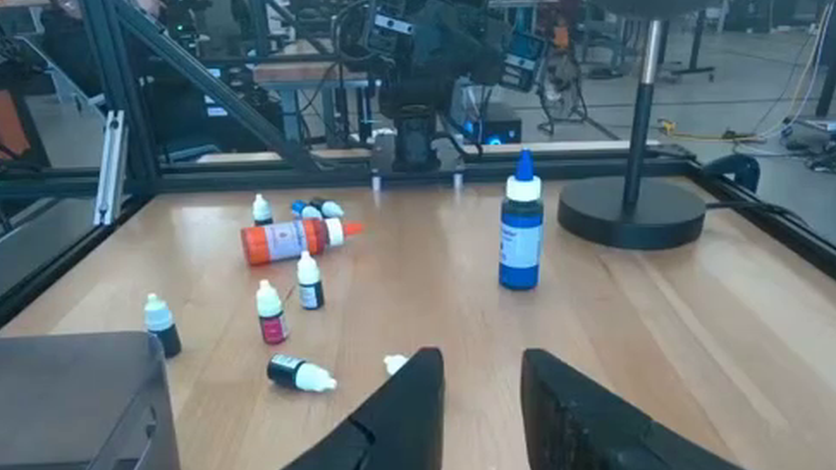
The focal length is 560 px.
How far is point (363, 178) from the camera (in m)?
0.751
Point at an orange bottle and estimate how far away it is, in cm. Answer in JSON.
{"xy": [276, 243], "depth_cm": 53.0}
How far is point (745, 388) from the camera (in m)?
0.371
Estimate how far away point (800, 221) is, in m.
0.582
